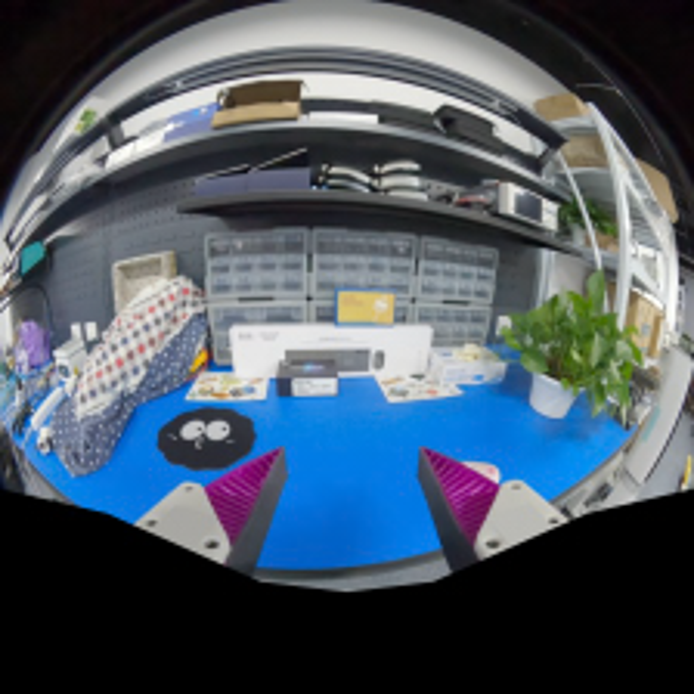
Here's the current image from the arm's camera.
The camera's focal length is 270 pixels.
From the lens, the potted plant at (574, 348) is about 42.2 cm away.
Seen from the camera, the blue table at (357, 466) lies at a depth of 42.8 cm.
The spot at pixel (184, 243) is at a depth of 74.9 cm.
The white box at (311, 382) is at a depth of 62.5 cm.
